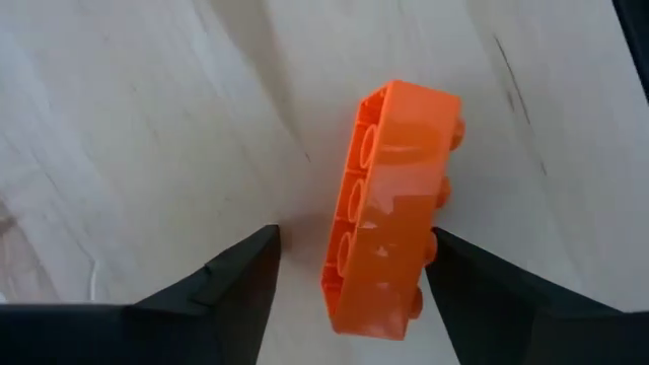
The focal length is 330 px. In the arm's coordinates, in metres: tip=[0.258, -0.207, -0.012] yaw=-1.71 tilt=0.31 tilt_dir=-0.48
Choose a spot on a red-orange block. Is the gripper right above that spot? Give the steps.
Red-orange block: at (409, 128)
Going straight down, the gripper lands at: (357, 242)
Gap right in the picture ≈ 0.005 m
Gap up in the picture ≈ 0.034 m
Picture right, in the arm's axes = (cos(yaw), sin(yaw)) = (cos(-1.71), sin(-1.71)) = (-0.139, -0.990)
Picture up, in the arm's axes = (-sin(yaw), cos(yaw)) = (0.990, -0.139)
Move = gap right × picture right + gap up × picture up = 0.005 × (-0.139, -0.990) + 0.034 × (0.990, -0.139) = (0.033, -0.010) m
Target = tip + move = (0.258, -0.207) + (0.033, -0.010) = (0.291, -0.217) m
Length of the move = √(0.033² + (-0.010)²) = 0.034 m
Lined up (within 0.02 m)? 0.034 ≥ 0.02, so no
